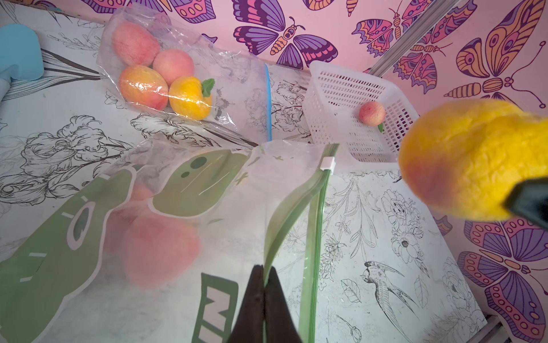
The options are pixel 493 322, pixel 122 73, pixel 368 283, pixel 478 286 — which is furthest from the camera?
pixel 478 286

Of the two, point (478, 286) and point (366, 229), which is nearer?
point (366, 229)

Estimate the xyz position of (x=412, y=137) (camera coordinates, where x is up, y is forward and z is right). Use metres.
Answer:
(0.019, 0.129, 0.100)

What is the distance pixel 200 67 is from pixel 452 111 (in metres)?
0.454

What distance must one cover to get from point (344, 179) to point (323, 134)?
0.125 meters

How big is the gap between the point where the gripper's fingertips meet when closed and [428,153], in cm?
11.9

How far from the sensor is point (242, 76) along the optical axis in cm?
48.3

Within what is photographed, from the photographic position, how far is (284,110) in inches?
19.49

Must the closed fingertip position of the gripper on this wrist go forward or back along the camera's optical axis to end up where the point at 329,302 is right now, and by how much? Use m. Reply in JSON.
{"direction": "forward", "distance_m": 0.233}

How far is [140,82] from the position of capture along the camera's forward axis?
0.291 meters

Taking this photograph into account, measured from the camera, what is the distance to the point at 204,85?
0.333 metres

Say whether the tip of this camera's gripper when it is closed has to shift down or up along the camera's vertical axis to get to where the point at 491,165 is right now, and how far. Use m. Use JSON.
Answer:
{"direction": "up", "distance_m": 0.051}

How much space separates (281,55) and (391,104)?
36.4 cm

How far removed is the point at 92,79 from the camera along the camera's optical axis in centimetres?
32.8

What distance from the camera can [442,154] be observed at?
11.3 centimetres

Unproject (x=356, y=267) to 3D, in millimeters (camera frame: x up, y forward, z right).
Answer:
(-185, 378, 180)

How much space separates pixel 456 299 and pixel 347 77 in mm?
560

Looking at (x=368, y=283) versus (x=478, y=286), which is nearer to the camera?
(x=368, y=283)

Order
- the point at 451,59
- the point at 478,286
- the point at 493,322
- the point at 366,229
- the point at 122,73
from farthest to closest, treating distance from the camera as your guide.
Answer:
the point at 451,59 > the point at 478,286 > the point at 493,322 > the point at 366,229 > the point at 122,73

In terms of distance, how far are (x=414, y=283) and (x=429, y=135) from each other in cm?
45.0

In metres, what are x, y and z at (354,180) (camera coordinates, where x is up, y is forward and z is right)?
(-0.030, 0.486, 0.226)

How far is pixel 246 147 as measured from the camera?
394mm

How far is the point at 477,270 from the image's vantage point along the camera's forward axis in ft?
1.646

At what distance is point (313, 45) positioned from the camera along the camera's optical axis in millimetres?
580

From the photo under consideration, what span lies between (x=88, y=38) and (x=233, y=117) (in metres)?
0.295

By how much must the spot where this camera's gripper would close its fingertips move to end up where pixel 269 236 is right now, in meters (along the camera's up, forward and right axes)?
(0.017, 0.005, 0.002)

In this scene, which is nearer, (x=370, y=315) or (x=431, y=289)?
(x=370, y=315)
